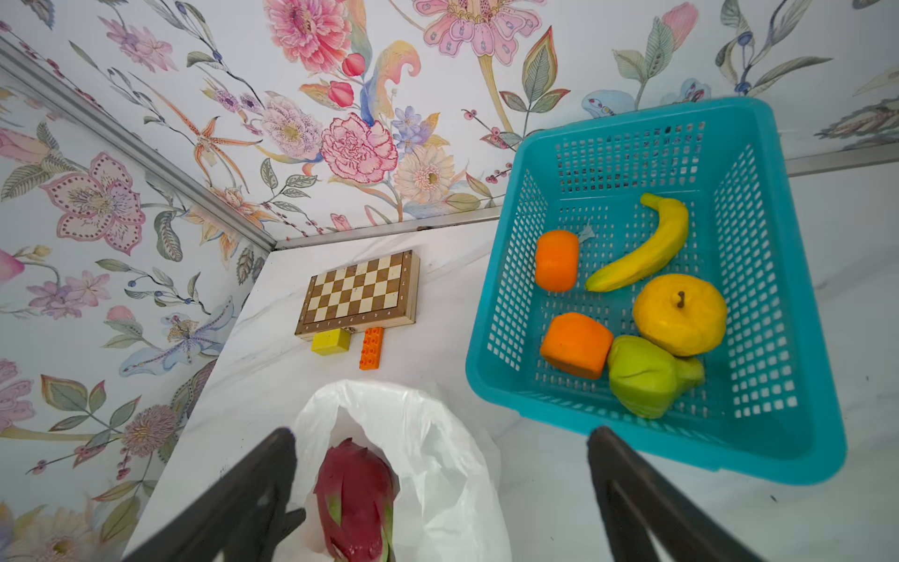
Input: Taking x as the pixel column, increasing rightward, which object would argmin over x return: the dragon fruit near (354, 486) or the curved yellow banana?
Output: the dragon fruit
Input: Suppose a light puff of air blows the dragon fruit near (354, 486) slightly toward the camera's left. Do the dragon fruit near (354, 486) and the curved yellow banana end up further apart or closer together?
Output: further apart
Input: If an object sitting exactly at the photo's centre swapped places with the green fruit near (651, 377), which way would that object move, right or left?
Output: right
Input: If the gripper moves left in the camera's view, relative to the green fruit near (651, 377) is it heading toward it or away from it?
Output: away from it
